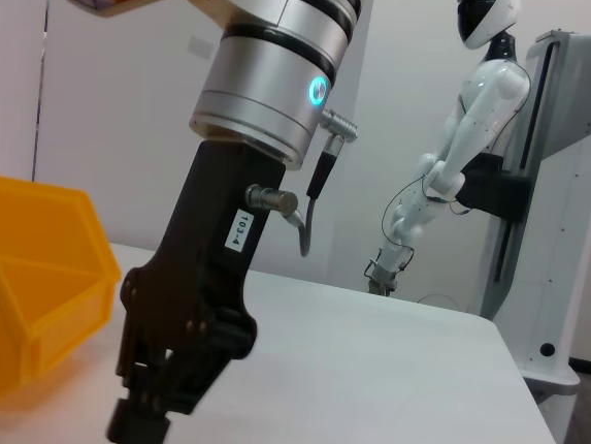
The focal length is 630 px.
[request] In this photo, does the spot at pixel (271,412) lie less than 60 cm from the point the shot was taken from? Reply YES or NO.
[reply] YES.
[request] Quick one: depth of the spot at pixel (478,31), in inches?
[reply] Around 76.1 in.
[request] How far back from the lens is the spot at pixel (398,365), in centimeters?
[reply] Around 56.4 cm.
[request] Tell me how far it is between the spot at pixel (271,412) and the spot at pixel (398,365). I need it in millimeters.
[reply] Around 163 mm.
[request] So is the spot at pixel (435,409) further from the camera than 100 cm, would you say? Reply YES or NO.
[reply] NO.
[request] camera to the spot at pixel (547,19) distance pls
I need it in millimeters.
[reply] Around 2489 mm.
